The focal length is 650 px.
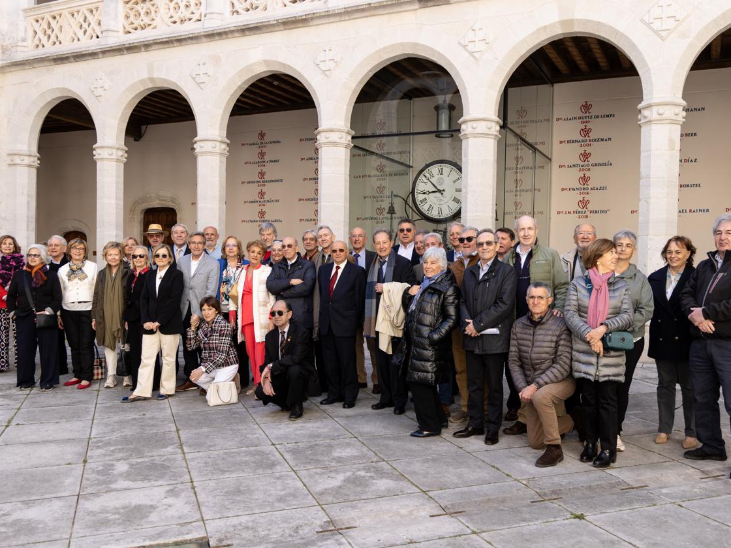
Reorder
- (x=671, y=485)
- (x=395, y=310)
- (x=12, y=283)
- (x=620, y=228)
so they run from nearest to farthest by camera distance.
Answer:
(x=671, y=485) < (x=395, y=310) < (x=12, y=283) < (x=620, y=228)

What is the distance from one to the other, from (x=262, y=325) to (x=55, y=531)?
3.32m

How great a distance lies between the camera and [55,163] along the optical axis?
1715cm

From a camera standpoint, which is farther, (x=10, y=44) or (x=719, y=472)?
(x=10, y=44)

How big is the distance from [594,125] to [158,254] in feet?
27.1

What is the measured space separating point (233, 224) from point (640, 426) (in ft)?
37.2

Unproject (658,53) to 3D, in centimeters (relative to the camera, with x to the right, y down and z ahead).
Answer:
(373, -280, 822)

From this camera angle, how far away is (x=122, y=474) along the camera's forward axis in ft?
13.9

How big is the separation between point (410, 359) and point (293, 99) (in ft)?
33.1

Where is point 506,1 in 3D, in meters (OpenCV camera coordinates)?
(1.96, -3.79, 9.00)

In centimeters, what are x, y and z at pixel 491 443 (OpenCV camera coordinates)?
(96, 129, 492)

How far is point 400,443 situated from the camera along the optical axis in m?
4.92

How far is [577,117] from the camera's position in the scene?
1154cm

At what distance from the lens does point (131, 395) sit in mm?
6381

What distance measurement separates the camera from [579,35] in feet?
29.5

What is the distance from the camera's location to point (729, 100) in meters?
10.6

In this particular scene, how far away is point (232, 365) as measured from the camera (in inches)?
251

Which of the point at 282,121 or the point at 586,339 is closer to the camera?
the point at 586,339

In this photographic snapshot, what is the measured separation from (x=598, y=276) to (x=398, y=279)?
1932 millimetres

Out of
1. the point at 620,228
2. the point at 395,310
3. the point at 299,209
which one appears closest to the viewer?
the point at 395,310

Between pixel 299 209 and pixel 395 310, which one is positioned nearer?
pixel 395 310

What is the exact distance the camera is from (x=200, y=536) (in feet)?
10.8

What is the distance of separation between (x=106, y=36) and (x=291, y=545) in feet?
36.2
